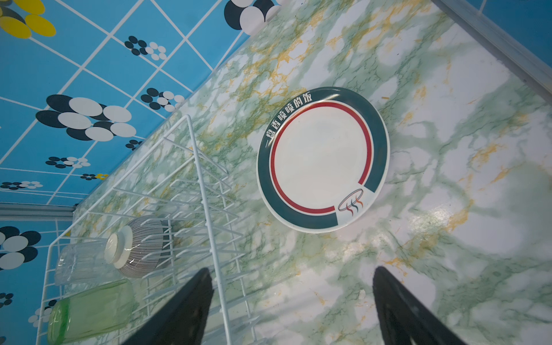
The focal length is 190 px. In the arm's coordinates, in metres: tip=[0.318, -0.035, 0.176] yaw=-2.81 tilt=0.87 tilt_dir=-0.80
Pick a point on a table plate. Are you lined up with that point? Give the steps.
Table plate: at (322, 158)
Going straight down, the gripper lands at: (351, 248)
Offset right in the image ≈ -0.024 m
Offset up in the image ≈ 0.109 m
Image right, in the arm's axes = (cos(yaw), sin(yaw)) = (cos(-2.81), sin(-2.81)) = (-0.946, -0.326)
Image up, in the arm's axes = (-sin(yaw), cos(yaw)) = (0.326, -0.946)
Move = offset right * image right + offset up * image up = -0.024 * (-0.946, -0.326) + 0.109 * (0.326, -0.946) = (0.058, -0.095) m
New position = tip + move = (0.318, -0.035) + (0.058, -0.095) = (0.376, -0.130) m
Length of the move = sqrt(0.058^2 + (-0.095)^2) = 0.111 m
Lined up (within 0.02 m)? 0.111 >= 0.02, so no
